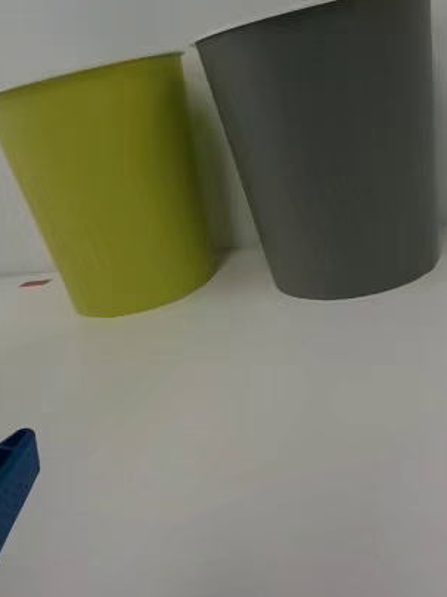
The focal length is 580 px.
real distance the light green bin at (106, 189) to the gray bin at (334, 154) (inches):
8.4
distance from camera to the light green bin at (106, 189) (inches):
20.8
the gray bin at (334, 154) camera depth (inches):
17.0
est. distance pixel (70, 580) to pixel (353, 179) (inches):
12.8
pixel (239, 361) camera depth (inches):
16.9
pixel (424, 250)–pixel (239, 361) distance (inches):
7.5
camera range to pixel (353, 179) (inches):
17.3
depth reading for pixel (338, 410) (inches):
13.5
